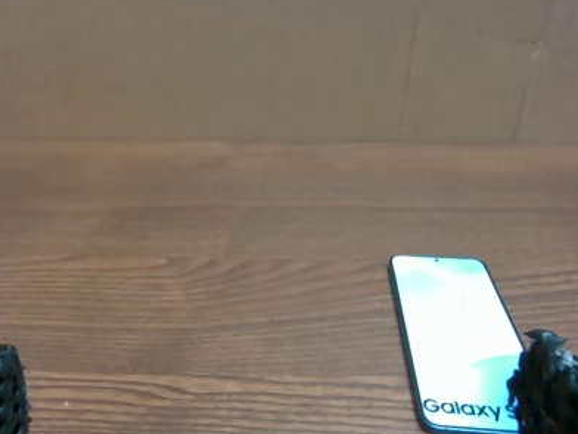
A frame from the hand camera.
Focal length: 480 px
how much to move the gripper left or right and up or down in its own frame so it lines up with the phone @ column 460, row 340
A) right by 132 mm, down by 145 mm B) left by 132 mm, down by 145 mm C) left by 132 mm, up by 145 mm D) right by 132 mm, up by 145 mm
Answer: A
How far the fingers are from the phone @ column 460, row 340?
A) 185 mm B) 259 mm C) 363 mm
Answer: B
